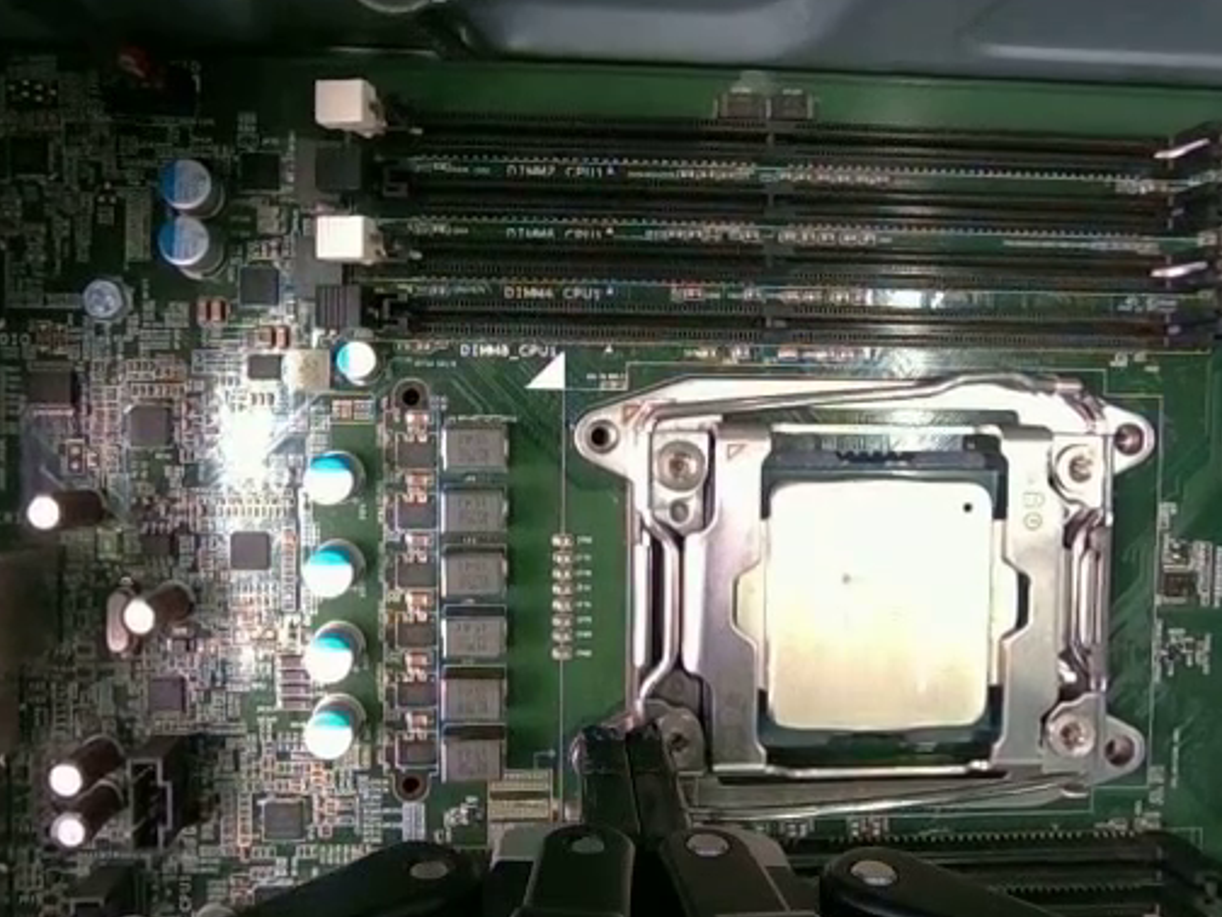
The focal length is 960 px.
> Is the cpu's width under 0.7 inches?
No
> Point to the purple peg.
There isn't a purple peg in this view.
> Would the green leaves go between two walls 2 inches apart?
I don't see the green leaves anywhere in the frame.
